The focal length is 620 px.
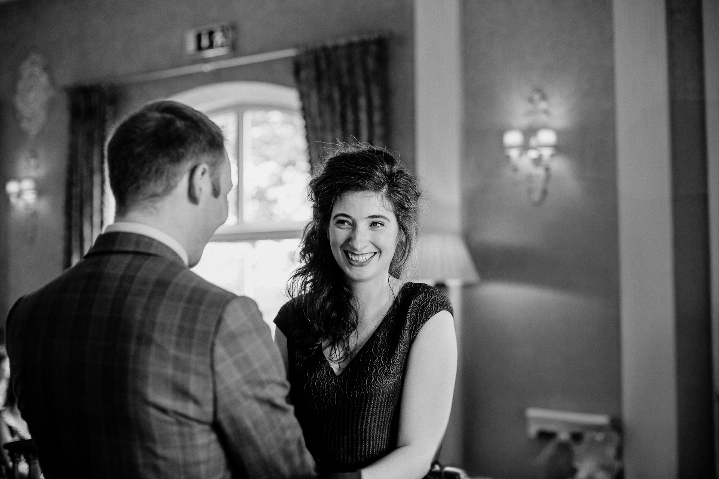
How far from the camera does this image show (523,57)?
14.2 feet

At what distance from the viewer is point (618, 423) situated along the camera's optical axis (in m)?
3.94

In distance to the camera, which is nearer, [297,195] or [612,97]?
[612,97]

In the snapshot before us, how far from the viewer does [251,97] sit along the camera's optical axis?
5664 millimetres

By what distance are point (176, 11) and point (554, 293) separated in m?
4.21

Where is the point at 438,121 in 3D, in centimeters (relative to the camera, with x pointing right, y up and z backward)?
(58, 86, -452)

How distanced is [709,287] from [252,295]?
142 inches

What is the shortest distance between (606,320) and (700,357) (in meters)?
0.56

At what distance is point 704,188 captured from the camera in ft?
12.4

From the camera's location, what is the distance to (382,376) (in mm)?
1677

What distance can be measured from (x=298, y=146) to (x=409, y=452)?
4.23m

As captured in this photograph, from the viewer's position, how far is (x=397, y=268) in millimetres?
1973

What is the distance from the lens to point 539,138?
13.5ft

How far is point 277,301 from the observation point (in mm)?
5414

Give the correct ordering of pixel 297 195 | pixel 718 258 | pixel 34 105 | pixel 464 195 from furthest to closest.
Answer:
pixel 34 105
pixel 297 195
pixel 464 195
pixel 718 258

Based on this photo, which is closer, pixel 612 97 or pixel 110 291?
pixel 110 291

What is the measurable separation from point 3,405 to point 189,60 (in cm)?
325

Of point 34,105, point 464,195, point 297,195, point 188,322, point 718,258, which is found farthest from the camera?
point 34,105

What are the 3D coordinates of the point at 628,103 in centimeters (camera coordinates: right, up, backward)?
(171, 87, -395)

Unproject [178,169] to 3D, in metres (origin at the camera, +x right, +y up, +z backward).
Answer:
(-0.33, 0.13, -1.15)

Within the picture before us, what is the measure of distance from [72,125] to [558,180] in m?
4.65

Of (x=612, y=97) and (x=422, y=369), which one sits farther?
(x=612, y=97)

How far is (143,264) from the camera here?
1.10 metres
